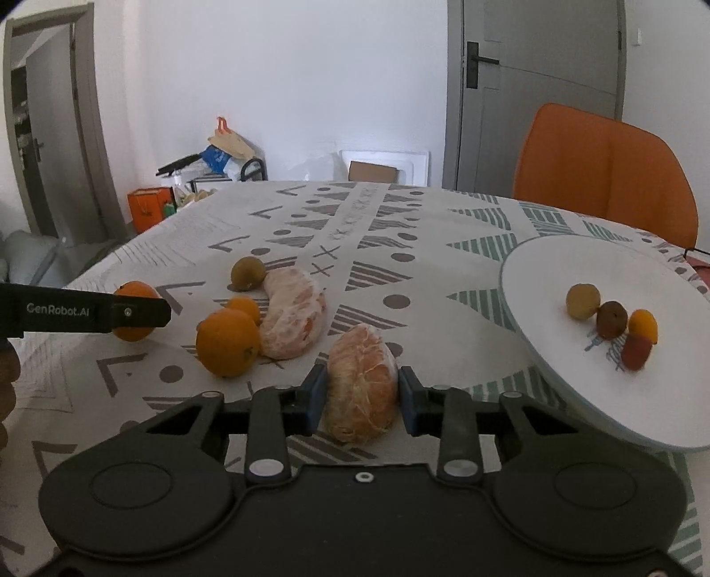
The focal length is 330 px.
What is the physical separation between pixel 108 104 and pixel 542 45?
2777mm

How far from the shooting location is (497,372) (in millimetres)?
174

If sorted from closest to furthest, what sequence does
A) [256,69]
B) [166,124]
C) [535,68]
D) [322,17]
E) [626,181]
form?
[626,181] < [535,68] < [322,17] < [256,69] < [166,124]

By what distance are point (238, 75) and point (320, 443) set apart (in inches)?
78.57

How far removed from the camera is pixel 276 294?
8.79 inches

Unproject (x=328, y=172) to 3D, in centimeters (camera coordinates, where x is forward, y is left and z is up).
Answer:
(151.0, 17.2, 57.9)

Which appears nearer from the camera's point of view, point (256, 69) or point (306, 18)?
point (306, 18)

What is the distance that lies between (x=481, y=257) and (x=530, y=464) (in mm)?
241

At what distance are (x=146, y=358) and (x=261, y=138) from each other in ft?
5.930

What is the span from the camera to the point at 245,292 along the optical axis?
24.6 cm

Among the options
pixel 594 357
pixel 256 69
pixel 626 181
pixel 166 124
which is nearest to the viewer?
pixel 594 357

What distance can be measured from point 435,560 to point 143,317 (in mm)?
179

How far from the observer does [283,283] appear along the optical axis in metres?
0.231

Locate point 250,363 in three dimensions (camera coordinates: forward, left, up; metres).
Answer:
(0.178, 0.065, -0.039)

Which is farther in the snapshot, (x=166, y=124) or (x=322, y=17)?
(x=166, y=124)

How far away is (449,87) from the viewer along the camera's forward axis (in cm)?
127.2

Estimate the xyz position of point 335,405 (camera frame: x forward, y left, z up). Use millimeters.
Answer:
(123, 11, -43)

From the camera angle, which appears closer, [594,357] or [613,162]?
[594,357]

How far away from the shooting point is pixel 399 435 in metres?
0.147

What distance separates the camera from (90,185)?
1.880 m

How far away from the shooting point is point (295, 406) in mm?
93

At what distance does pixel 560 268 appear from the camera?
223 millimetres

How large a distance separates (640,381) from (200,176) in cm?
207.8
